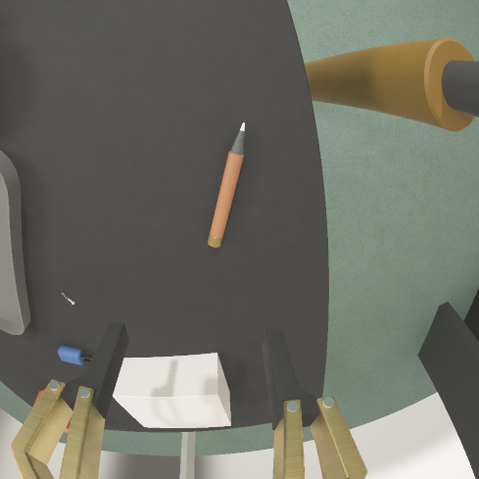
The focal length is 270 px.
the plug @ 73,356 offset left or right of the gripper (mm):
left 189
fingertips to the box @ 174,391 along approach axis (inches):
3
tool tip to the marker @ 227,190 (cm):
12
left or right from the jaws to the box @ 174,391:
left
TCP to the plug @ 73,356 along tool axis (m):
0.10
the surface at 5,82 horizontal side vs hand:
left
